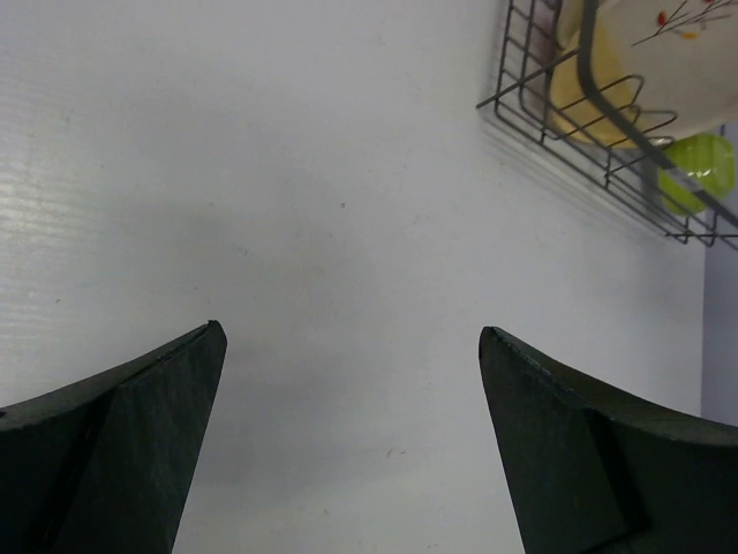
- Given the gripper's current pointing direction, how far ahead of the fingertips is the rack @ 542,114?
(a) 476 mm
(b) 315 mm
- (b) 315 mm
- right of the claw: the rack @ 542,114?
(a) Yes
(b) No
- (a) Yes
